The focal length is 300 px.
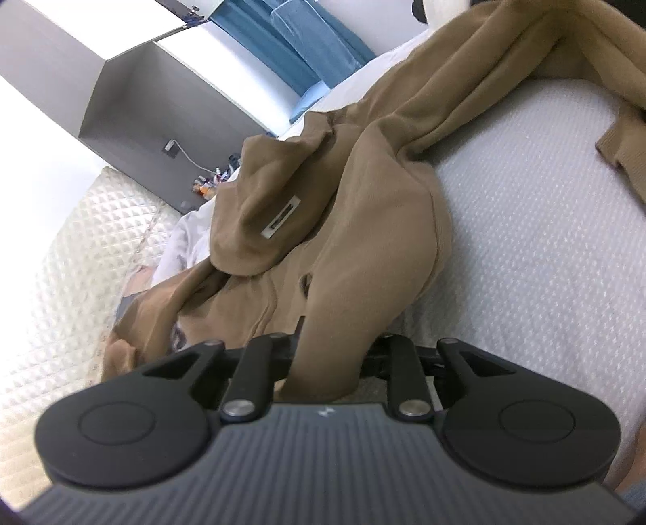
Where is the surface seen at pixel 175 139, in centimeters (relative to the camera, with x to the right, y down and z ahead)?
(-88.0, -66.0, 147.3)

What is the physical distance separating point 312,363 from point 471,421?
5.4cm

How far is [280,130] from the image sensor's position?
1531mm

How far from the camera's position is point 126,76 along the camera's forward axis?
1091 millimetres

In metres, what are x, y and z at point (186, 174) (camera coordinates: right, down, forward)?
(-0.800, -0.454, 1.516)

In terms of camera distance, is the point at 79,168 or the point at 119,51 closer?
the point at 119,51

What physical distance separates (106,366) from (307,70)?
218.8cm

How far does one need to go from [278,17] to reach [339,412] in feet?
5.097

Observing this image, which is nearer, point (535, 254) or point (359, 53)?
point (535, 254)

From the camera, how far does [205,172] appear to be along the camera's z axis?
1.605 metres

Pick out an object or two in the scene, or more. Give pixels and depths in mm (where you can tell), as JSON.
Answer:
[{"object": "bed cover", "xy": [545, 242], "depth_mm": 154}, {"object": "plugged charger", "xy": [172, 147], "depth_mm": 1464}, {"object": "neck label", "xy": [280, 218]}, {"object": "hoodie", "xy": [363, 226]}]

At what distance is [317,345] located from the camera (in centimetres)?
9.4

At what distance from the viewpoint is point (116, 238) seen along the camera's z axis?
1010 mm

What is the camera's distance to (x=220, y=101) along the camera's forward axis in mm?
1319

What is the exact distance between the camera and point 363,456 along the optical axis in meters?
0.046

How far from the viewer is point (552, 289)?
0.138m

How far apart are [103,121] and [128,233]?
2.439ft

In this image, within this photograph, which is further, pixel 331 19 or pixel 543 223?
pixel 331 19
